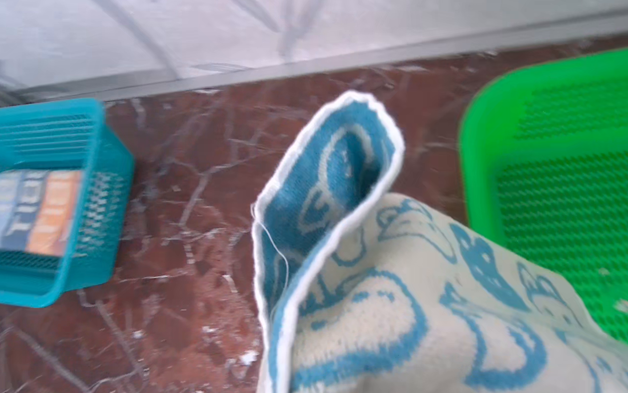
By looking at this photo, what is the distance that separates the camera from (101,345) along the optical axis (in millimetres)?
465

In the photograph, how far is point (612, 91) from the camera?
32.4cm

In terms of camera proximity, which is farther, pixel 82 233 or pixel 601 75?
pixel 82 233

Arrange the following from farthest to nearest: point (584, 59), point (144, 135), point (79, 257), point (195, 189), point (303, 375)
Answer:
point (144, 135), point (195, 189), point (79, 257), point (584, 59), point (303, 375)

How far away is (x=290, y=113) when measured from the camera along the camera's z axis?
1.618 ft

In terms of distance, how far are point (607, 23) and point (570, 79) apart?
18.3cm

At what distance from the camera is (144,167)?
537mm

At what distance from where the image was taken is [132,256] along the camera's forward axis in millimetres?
495

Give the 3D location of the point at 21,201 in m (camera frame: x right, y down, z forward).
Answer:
(-0.486, 0.008, 0.537)

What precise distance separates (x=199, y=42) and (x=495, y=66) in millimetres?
411

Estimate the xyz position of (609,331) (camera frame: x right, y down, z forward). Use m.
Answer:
(0.271, 0.116, 0.318)

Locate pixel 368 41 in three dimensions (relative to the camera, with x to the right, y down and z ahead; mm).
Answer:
(75, -204, 496)

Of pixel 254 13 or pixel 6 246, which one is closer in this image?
pixel 254 13

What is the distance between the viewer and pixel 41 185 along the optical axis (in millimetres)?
533

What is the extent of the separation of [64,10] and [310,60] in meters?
0.355

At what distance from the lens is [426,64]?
0.460 meters

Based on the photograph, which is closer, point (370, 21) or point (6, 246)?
point (370, 21)

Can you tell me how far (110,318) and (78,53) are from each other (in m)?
0.407

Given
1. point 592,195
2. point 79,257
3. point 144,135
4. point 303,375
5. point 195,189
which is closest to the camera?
point 303,375

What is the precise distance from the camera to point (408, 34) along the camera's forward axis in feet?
1.576

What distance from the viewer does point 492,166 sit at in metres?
0.391

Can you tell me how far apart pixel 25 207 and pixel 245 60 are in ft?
1.392

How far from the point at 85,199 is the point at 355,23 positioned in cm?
41.1
